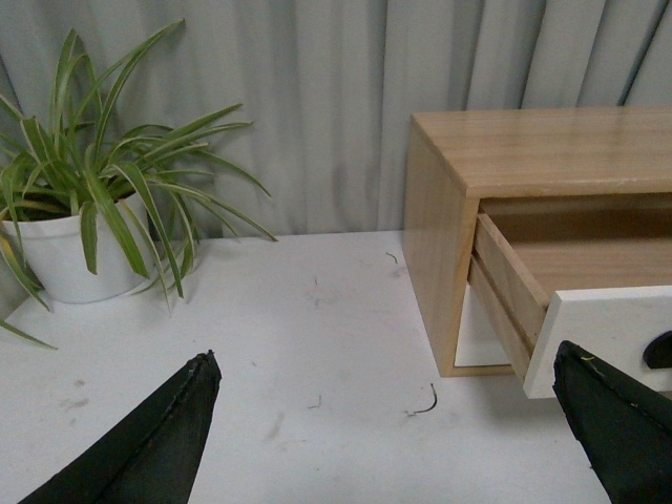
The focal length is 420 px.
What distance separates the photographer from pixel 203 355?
0.095 metres

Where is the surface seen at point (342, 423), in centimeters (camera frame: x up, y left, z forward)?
(-15.2, -0.6, 38.4)

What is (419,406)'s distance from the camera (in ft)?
1.302

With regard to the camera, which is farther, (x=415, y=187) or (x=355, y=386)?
(x=415, y=187)

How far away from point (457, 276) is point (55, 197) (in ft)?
1.576

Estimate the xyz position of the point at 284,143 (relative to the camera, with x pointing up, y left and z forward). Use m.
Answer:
(0.167, 0.076, 0.611)

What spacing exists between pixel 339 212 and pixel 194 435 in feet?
1.976

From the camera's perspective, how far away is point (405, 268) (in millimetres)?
603

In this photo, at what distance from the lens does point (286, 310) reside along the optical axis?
52.8 centimetres

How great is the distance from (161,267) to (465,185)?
0.416m

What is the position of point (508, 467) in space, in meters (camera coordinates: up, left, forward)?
(-0.173, -0.142, 0.342)

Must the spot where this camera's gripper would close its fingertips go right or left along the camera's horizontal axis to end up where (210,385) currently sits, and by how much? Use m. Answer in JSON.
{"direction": "left", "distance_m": 0.037}

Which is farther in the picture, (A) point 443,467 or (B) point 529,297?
(A) point 443,467

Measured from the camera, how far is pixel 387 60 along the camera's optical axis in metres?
0.546

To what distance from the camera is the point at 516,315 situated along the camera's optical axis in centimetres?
27.6

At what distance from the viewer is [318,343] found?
0.475 metres

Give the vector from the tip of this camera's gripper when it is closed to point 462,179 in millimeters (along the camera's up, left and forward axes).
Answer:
(83, -91, 229)

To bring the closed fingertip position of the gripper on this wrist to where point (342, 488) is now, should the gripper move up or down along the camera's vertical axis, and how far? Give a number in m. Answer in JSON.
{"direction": "down", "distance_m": 0.163}

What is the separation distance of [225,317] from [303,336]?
10.6cm

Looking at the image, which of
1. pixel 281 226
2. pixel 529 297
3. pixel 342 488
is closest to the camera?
pixel 529 297

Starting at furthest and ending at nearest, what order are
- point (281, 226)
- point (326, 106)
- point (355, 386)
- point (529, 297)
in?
point (281, 226) > point (326, 106) > point (355, 386) > point (529, 297)

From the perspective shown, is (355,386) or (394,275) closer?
(355,386)

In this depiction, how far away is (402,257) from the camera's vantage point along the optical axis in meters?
0.626

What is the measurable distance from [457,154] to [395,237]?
1.007ft

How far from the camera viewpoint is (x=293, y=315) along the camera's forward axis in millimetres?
520

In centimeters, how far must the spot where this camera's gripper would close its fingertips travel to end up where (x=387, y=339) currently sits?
38.7

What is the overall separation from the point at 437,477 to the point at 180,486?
1.027ft
